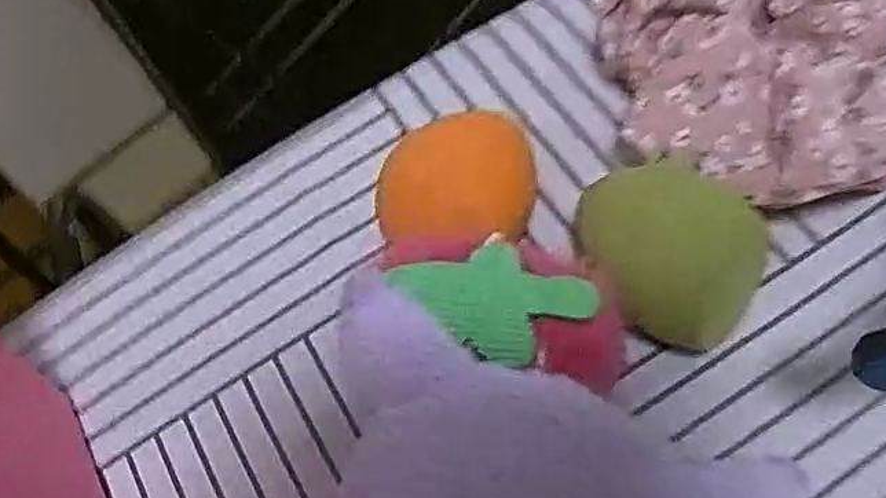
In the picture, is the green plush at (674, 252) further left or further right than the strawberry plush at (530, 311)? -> right
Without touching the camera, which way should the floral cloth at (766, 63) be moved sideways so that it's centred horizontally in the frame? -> left
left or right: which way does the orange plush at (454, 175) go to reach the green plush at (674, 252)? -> right
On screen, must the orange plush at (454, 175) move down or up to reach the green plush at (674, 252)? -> down
